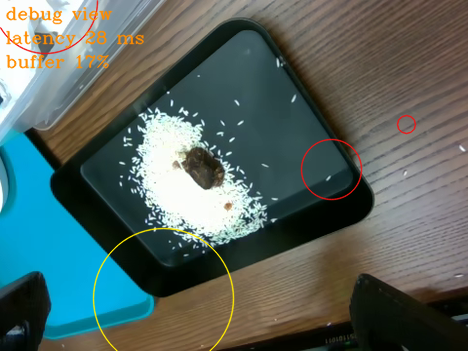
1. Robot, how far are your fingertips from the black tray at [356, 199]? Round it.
22cm
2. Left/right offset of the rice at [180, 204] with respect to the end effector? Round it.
left by 2cm
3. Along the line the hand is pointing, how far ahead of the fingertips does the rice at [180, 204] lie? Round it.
23cm
